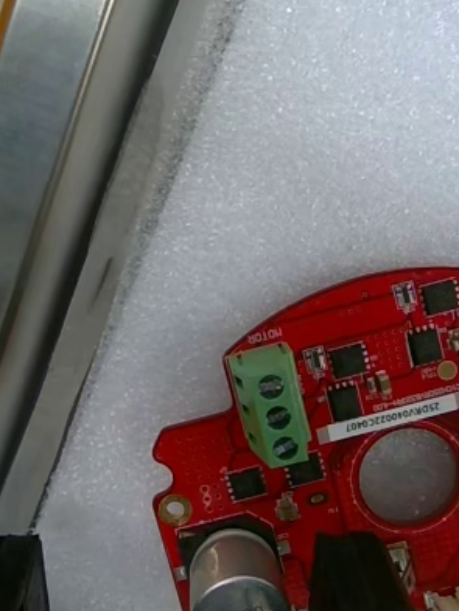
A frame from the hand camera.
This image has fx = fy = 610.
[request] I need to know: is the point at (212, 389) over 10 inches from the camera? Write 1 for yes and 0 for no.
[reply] 0
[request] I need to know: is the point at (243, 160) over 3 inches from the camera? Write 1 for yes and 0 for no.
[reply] 1
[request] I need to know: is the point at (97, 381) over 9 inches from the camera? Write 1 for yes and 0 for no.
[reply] 0
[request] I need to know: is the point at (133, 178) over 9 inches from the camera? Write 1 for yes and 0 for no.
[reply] 0
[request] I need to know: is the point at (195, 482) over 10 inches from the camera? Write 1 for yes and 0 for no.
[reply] 0
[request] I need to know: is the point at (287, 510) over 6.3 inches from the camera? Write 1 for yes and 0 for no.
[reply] 0
